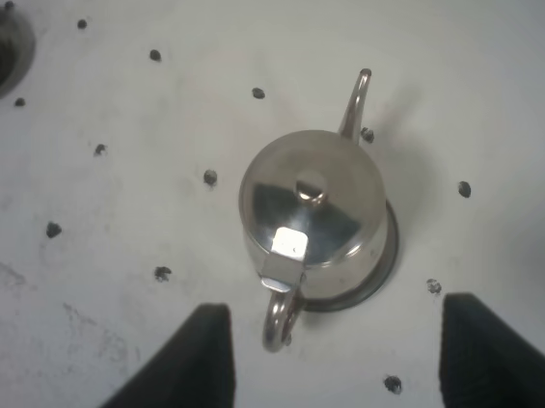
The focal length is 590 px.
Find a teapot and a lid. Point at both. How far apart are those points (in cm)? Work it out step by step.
Teapot: pixel (318, 219), depth ~ 28.2 cm
Lid: pixel (312, 183), depth ~ 28.1 cm
Offset in the image plane ~ 1.7 cm
Depth offset = 28.2 - 28.1 = 0.1 cm
Straight-line distance = sqrt(offset in the image plane**2 + depth offset**2) = sqrt(1.7**2 + 0.1**2) = 1.7 cm
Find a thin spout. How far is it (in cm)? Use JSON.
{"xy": [352, 119], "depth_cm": 34.2}
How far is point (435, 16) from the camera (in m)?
0.435
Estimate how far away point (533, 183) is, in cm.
38.4
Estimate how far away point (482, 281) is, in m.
0.364
